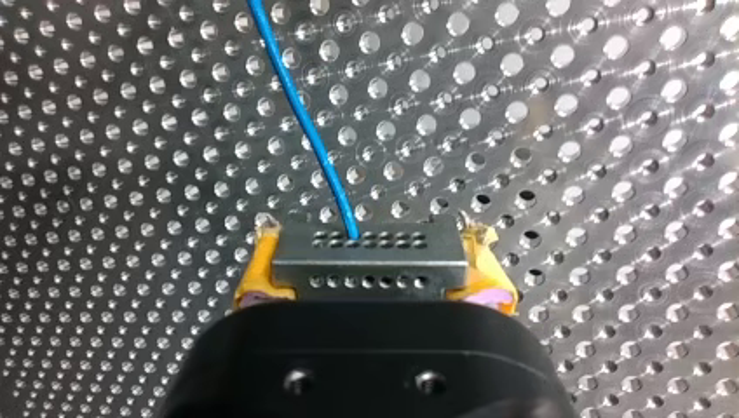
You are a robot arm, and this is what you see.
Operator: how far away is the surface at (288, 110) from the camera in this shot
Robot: 26.5 centimetres
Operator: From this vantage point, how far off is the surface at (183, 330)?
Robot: 34.5 centimetres
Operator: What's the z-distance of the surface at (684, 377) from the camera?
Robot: 25.2 centimetres
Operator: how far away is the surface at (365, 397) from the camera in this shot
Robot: 7.1 centimetres
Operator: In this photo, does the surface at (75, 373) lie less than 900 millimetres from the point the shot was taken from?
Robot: yes
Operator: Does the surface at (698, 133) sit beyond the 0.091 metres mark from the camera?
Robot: yes
